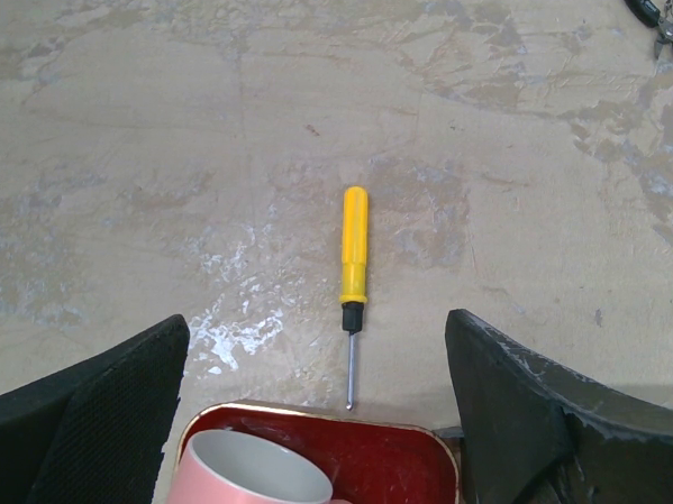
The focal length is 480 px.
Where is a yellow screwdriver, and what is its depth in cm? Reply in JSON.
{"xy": [353, 299], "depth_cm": 31.2}
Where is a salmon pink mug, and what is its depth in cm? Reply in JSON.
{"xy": [237, 469], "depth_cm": 24.6}
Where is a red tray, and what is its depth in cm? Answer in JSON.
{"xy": [385, 461], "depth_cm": 29.2}
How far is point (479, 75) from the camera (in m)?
0.371
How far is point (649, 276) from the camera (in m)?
0.323
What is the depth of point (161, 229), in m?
0.349
